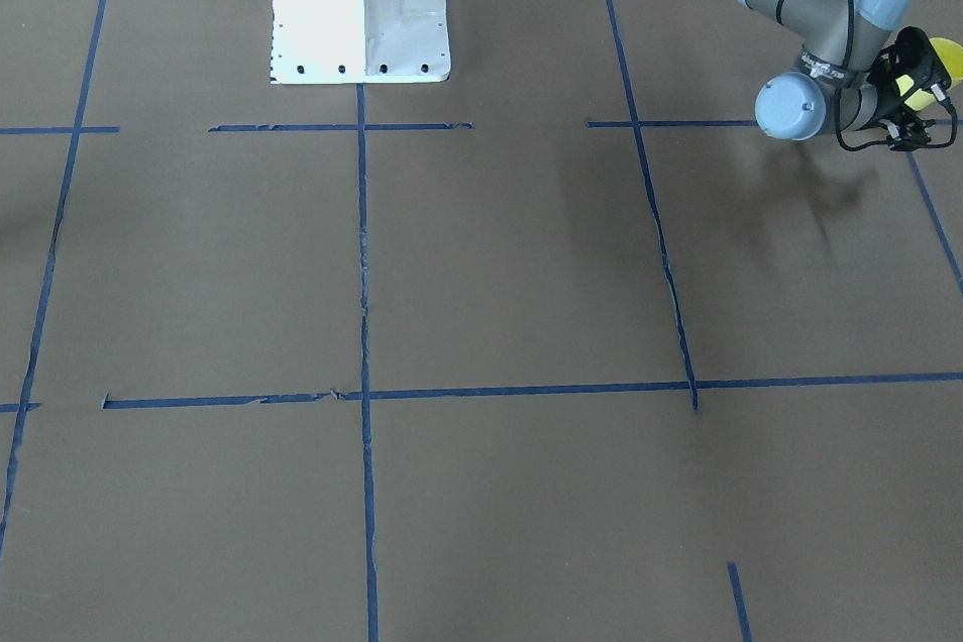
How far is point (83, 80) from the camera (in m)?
1.006
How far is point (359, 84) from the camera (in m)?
1.026
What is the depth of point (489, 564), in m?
0.760
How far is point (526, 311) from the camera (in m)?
0.888
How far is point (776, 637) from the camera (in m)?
0.748
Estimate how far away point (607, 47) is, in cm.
107.6
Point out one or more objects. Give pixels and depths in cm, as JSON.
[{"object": "white mounting column", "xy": [343, 13], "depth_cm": 100.4}]
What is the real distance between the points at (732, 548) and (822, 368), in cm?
26.8
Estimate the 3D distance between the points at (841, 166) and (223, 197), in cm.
87.9
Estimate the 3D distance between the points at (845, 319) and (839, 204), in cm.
17.9
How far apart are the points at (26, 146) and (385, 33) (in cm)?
53.2
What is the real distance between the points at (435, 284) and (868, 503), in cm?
57.0
